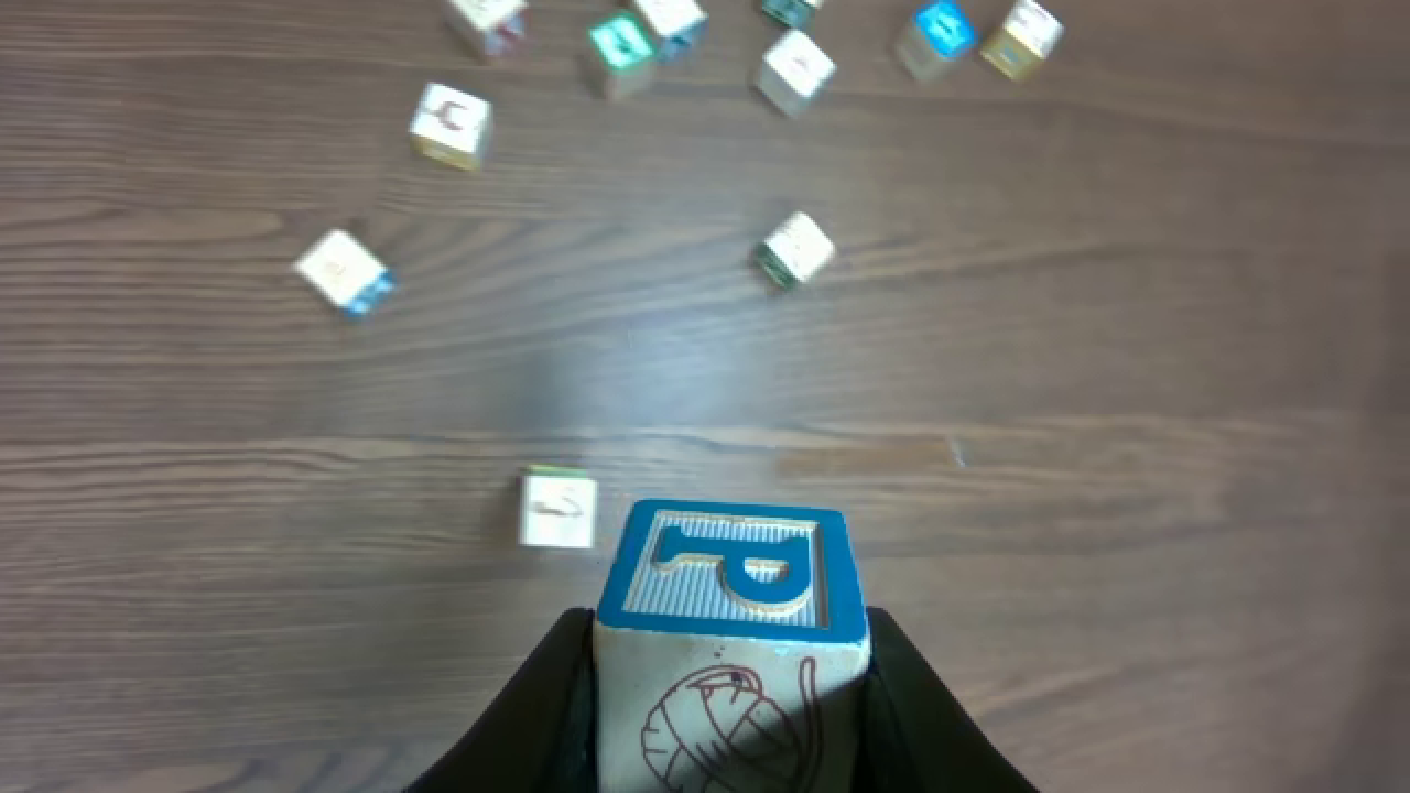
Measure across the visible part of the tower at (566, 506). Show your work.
True size: about 3.3 cm
Edges: (518, 506), (595, 506)
Size in pixels = 595 - 518 = 77 px
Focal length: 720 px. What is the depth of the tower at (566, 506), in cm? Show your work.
Depth = focal length * true size / size in pixels = 720 * 3.3 / 77 = 30.9 cm
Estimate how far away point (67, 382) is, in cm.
35.5
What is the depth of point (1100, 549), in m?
0.47
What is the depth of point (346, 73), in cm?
39.8
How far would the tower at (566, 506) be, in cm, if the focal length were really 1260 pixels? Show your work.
Depth = focal length * true size / size in pixels = 1260 * 3.3 / 77 = 54.0 cm
